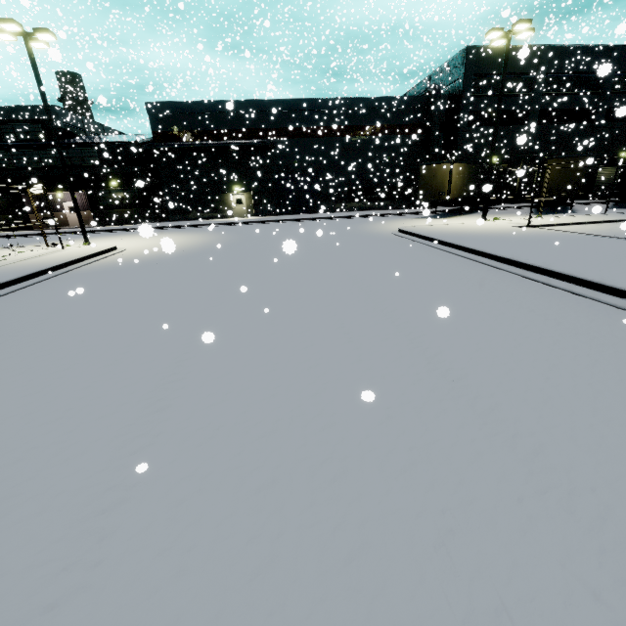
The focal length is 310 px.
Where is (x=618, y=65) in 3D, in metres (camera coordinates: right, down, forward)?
(32.47, -26.34, 33.25)

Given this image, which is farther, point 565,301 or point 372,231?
point 372,231

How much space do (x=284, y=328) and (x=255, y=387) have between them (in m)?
1.96

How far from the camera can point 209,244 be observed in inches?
685

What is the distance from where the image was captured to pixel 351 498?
2.59m

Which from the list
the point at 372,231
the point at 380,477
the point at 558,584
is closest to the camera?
the point at 558,584

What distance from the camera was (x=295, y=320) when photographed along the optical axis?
6.28m

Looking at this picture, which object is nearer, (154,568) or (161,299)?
(154,568)

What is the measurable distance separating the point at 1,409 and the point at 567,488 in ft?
20.3

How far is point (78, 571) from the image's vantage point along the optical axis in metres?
2.16

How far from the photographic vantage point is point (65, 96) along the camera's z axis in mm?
71125

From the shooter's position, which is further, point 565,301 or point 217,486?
point 565,301

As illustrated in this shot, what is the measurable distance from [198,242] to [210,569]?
1841cm

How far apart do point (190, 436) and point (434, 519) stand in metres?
2.45

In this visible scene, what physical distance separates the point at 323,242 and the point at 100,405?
13.5 m

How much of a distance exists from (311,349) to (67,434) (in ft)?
10.6

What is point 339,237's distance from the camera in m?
17.6

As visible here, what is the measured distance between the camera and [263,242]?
17156 millimetres

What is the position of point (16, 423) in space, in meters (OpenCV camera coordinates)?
(-3.49, 1.29, 3.68)

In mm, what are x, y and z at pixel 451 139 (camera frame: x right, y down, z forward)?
(15587, -19553, 35250)

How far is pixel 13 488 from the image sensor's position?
2816 mm

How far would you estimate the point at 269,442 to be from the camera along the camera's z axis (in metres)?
3.21

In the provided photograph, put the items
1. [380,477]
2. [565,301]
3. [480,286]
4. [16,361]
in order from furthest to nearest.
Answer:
[480,286], [565,301], [16,361], [380,477]
